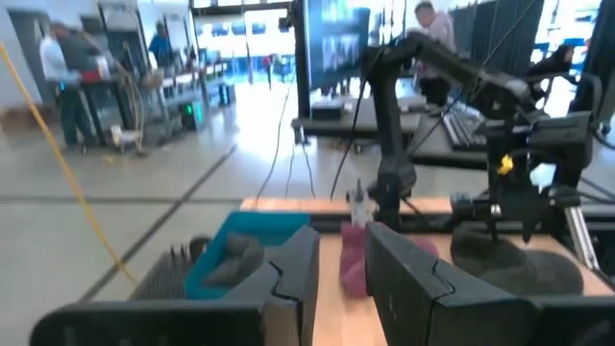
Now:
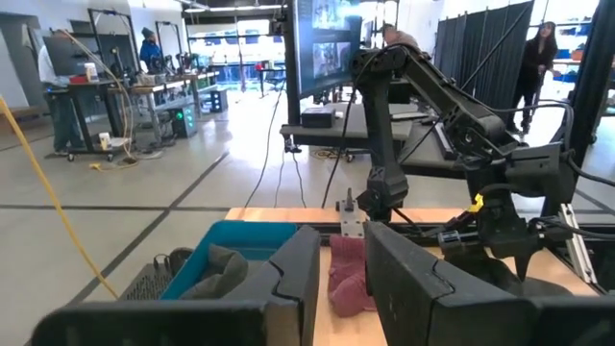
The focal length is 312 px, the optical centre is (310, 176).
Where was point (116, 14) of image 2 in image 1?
[125, 10]
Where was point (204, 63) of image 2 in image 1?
[212, 58]
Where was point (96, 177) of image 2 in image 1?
[109, 170]
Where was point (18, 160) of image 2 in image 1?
[35, 155]
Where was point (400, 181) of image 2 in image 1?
[408, 171]
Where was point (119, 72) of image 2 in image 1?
[129, 67]
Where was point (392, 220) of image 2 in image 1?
[401, 209]
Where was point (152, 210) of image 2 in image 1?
[165, 201]
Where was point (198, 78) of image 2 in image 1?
[206, 72]
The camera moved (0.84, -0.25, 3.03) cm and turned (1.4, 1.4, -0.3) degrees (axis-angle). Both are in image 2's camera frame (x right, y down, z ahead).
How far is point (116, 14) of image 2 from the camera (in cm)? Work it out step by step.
In image 1: (125, 10)
Lens distortion: small
With the camera's turn undone = (125, 10) rotated by (-1.4, -1.4, 0.3) degrees = (118, 16)
Parallax in x = 118 - 116 = 2 px, too small to triangulate
Depth ≈ 450.2 cm
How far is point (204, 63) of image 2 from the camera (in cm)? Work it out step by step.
In image 1: (212, 58)
Lens distortion: small
With the camera's turn undone = (212, 58) rotated by (-1.4, -1.4, 0.3) degrees = (205, 65)
Parallax in y = 65 - 63 = 2 px, too small to triangulate
Depth ≈ 518.6 cm
